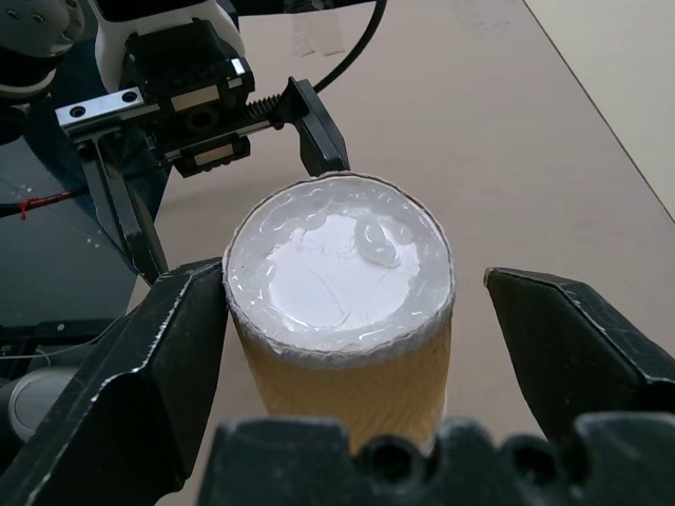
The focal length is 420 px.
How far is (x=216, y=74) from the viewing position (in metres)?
0.158

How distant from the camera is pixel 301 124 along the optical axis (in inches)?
6.90

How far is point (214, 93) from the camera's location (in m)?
0.164

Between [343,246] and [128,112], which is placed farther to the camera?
[128,112]

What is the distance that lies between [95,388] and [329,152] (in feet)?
0.422

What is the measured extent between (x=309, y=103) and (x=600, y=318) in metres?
0.139

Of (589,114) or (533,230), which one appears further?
(589,114)

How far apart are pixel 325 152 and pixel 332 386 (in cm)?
10.6

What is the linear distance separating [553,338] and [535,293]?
0.035 ft

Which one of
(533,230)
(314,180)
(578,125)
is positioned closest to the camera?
(314,180)

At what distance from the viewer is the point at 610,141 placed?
0.342 meters

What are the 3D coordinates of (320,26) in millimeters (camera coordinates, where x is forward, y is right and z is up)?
(486, -13, 265)

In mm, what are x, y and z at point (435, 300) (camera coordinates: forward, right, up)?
(84, 21, -10)

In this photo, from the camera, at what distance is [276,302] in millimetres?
88

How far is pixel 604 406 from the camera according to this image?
62 mm

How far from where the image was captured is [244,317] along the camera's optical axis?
0.087m

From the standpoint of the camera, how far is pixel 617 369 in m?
0.061

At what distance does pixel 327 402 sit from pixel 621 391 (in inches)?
2.01

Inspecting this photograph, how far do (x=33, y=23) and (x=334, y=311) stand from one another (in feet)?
0.839

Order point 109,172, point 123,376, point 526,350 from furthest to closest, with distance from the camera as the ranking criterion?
point 109,172, point 526,350, point 123,376

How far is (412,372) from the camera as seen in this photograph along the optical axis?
8.5cm

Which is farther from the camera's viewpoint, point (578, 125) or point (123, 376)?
point (578, 125)

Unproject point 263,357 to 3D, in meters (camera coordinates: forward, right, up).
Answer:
(0.088, -0.014, -0.022)
